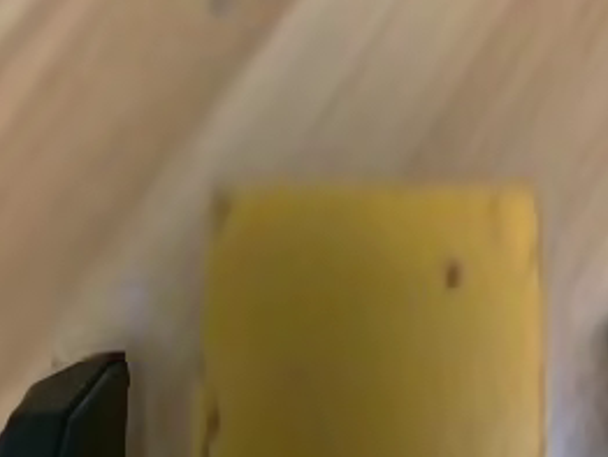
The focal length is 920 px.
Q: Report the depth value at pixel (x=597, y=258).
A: Roughly 13.7cm
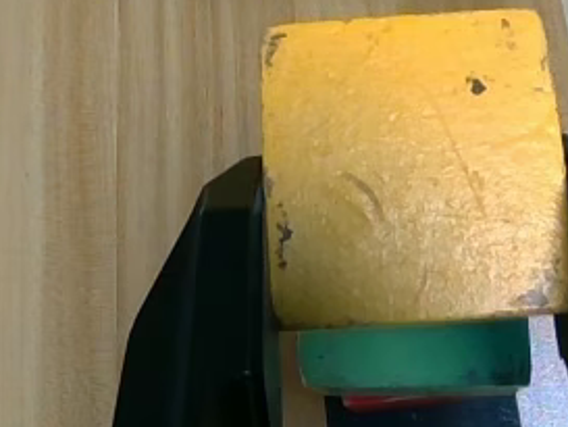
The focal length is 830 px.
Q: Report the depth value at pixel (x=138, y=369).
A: Roughly 9.0cm
